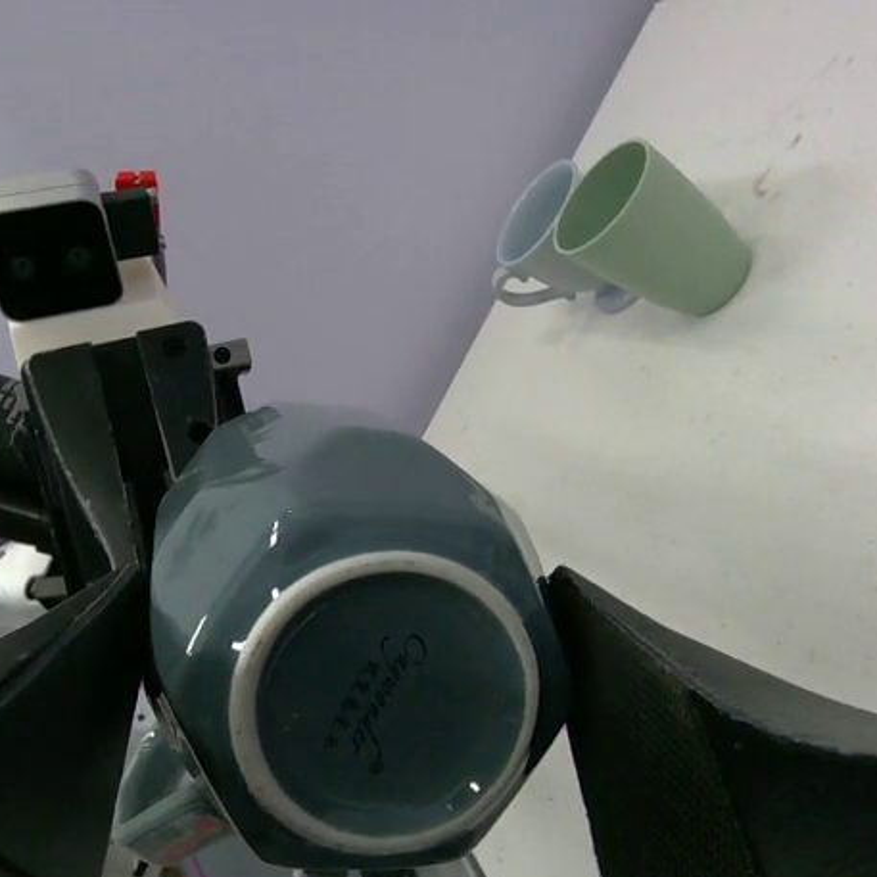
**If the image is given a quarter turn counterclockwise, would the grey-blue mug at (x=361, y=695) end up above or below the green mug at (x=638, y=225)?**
Below.

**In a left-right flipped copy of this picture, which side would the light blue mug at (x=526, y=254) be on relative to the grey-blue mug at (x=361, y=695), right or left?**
Left.

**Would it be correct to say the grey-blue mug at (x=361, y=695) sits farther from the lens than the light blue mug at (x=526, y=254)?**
No.

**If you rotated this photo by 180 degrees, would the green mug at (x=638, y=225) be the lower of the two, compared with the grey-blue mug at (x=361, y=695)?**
Yes.

